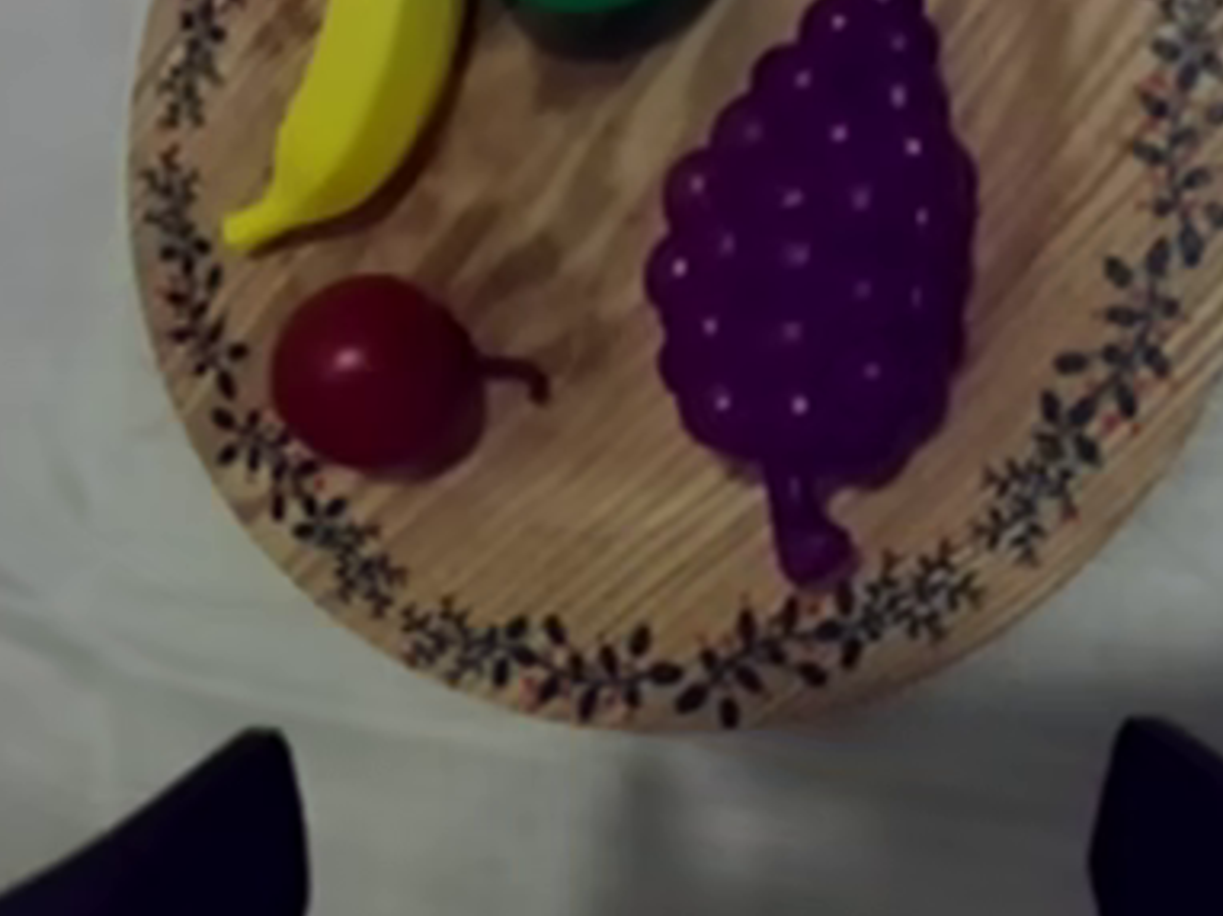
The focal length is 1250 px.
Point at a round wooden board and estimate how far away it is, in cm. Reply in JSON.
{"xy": [555, 571], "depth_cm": 32.4}
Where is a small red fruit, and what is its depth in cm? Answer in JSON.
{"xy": [376, 363], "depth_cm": 29.4}
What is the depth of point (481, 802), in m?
0.347
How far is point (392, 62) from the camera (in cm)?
29.9
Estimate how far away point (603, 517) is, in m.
0.321
